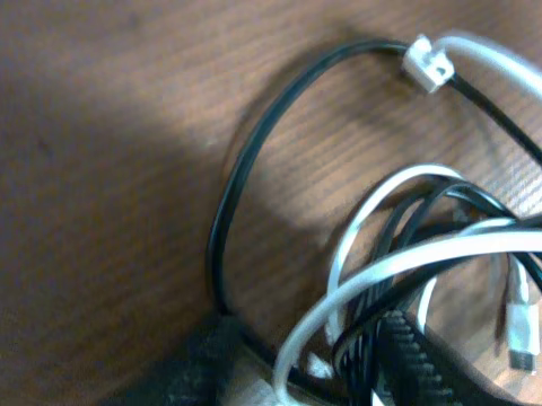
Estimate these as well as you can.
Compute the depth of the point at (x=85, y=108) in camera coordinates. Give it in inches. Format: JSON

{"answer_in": 4}

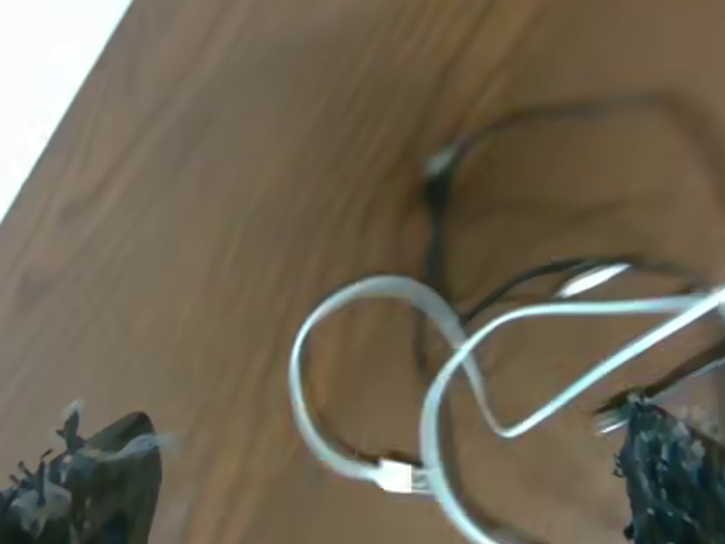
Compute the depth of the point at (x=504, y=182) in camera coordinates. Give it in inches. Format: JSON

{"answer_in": 12}

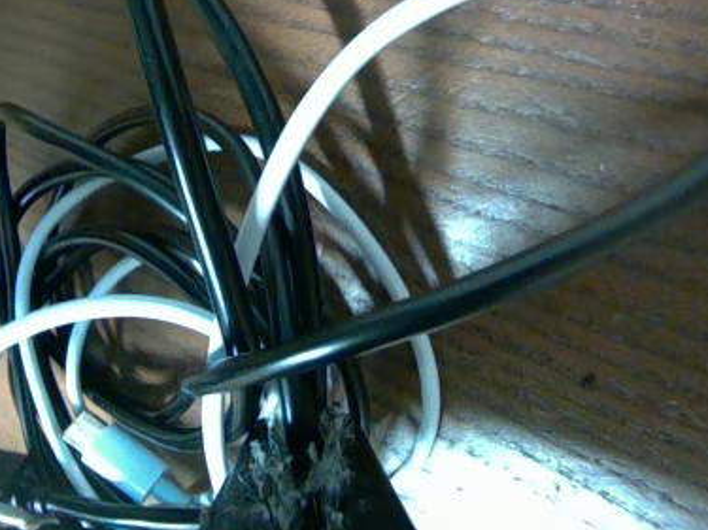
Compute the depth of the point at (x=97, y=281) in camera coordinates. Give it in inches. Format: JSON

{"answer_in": 5}

